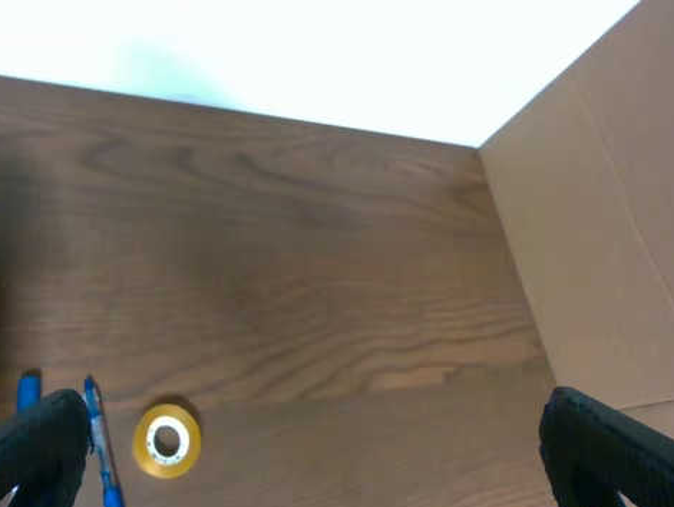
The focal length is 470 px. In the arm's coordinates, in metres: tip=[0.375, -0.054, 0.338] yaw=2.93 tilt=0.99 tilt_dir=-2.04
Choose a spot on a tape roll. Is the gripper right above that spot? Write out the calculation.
Tape roll: pixel (164, 464)
Where the gripper would land: (155, 494)
Gap right in the picture ≈ 0.001 m
Gap up in the picture ≈ 0.022 m
Picture right, in the arm's axes = (cos(yaw), sin(yaw)) = (cos(2.93), sin(2.93)) = (-0.978, 0.210)
Picture up, in the arm's axes = (-sin(yaw), cos(yaw)) = (-0.210, -0.978)
Move = gap right × picture right + gap up × picture up = 0.001 × (-0.978, 0.210) + 0.022 × (-0.210, -0.978) = (-0.006, -0.021) m
Target = tip + move = (0.375, -0.054) + (-0.006, -0.021) = (0.369, -0.075) m
Length of the move = √((-0.006)² + (-0.021)²) = 0.022 m
Lined up (within 0.02 m)? 0.022 ≥ 0.02, so no
